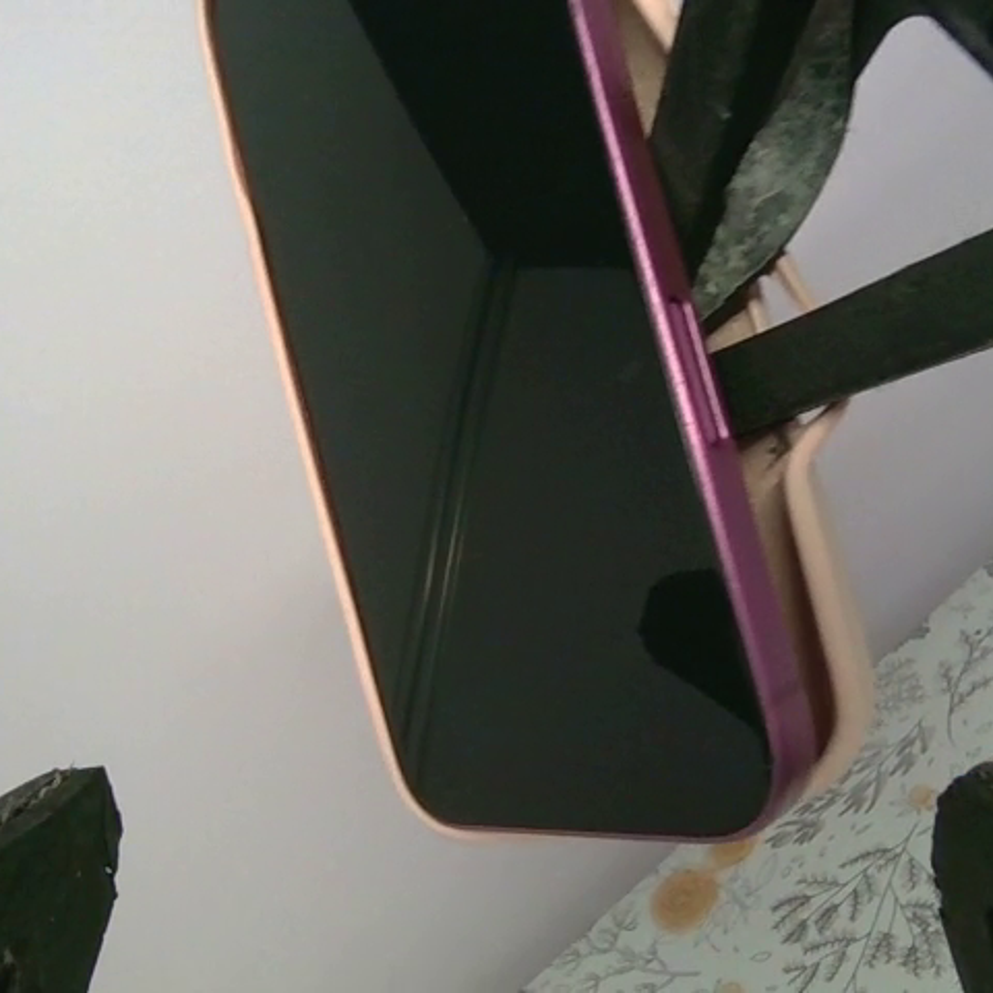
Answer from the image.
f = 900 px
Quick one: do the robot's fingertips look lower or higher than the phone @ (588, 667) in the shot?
Lower.
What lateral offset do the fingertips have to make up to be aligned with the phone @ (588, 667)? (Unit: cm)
0.8 centimeters to the right.
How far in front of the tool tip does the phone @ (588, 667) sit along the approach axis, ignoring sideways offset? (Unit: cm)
2.1 centimeters.
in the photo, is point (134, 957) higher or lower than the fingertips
Lower.
